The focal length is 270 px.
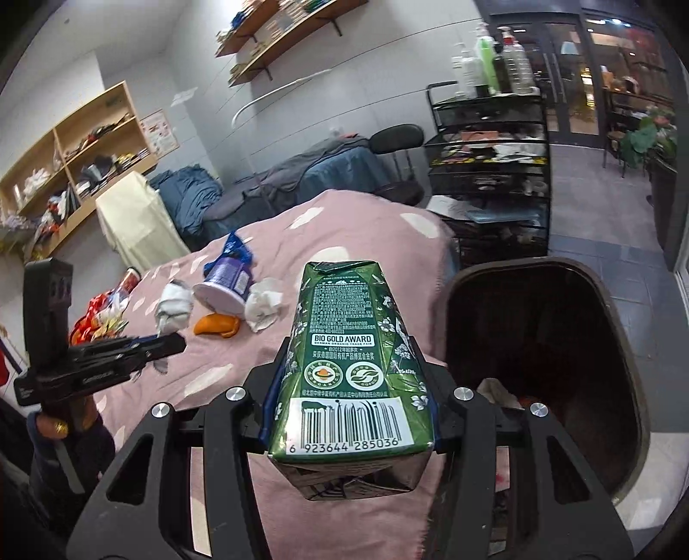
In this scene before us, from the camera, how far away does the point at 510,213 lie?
0.643 metres

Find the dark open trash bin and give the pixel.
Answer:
(603, 345)

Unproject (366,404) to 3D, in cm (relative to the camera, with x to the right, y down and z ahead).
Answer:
(0.5, 3.8, 7.4)

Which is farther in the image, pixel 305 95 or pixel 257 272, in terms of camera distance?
pixel 305 95

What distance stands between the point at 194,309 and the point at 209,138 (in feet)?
9.455

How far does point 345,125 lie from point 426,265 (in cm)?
141.3

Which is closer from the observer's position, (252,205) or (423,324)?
(423,324)

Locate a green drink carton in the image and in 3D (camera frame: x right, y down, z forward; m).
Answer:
(349, 366), at (0.000, 0.030, 0.087)

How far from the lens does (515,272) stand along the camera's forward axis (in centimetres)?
28.8

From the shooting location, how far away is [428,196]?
1.308m

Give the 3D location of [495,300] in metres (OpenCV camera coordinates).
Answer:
(0.194, 0.029, 0.315)

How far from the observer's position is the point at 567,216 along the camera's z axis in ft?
4.404

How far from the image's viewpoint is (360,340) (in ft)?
0.320

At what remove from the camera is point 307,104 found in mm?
1441

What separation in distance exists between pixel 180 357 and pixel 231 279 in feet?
0.444

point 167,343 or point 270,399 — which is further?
point 167,343

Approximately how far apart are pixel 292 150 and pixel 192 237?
1039mm

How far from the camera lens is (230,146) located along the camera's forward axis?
7.358ft

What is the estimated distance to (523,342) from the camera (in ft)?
1.104
